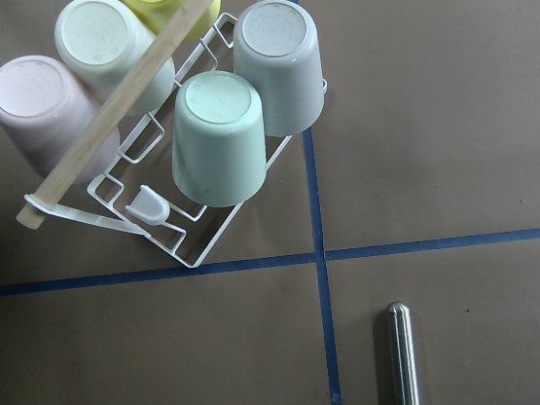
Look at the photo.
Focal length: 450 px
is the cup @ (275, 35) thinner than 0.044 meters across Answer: no
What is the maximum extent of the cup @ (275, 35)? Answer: 0.098 meters
